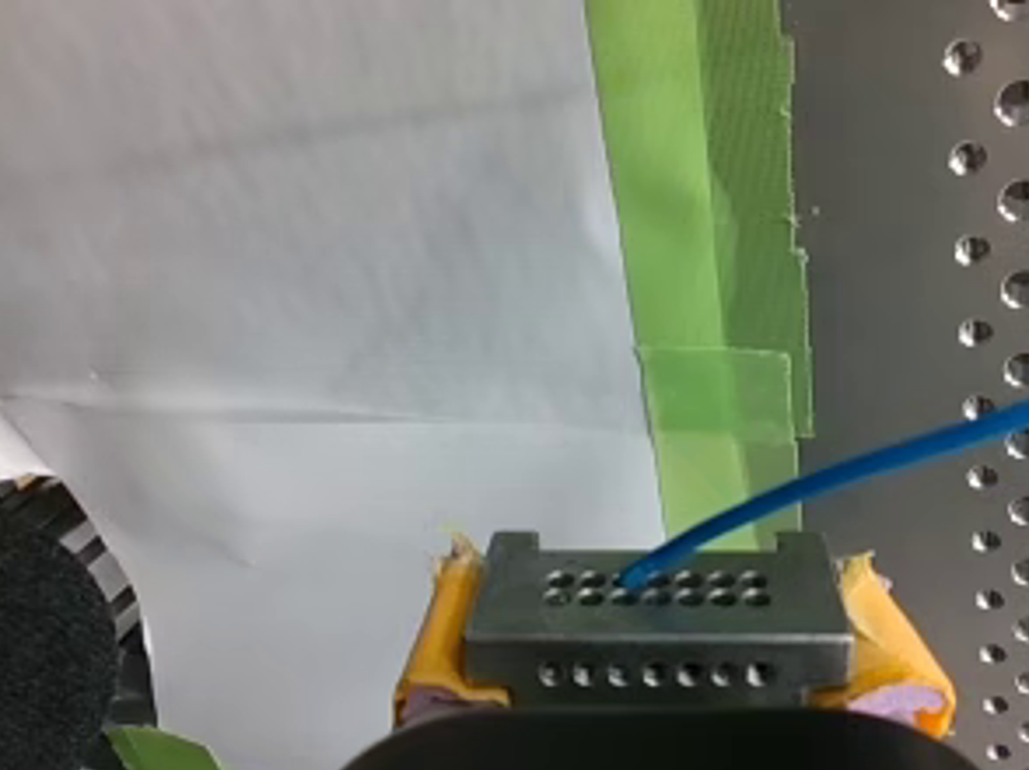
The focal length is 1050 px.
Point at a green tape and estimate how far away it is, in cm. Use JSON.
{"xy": [715, 264], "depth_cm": 24.5}
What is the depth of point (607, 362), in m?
0.274
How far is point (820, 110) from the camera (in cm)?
21.8
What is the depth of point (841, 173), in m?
0.225
